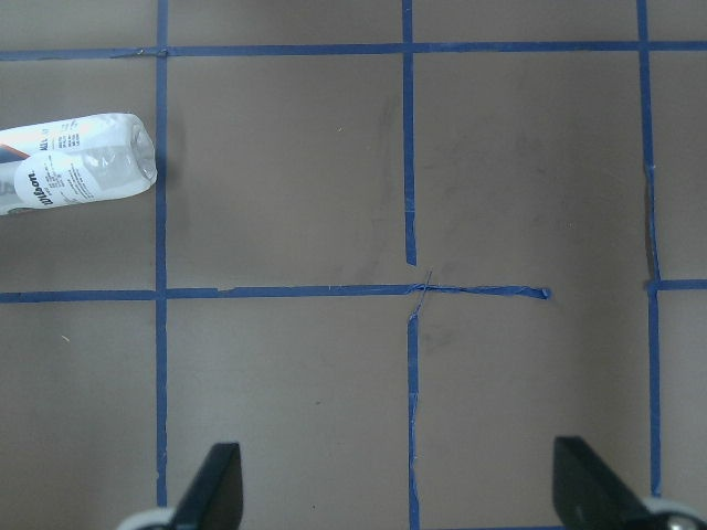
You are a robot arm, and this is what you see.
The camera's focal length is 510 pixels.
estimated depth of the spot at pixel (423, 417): 50.2 centimetres.
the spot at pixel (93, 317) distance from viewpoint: 49.9 centimetres.
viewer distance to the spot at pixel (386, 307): 50.3 centimetres.
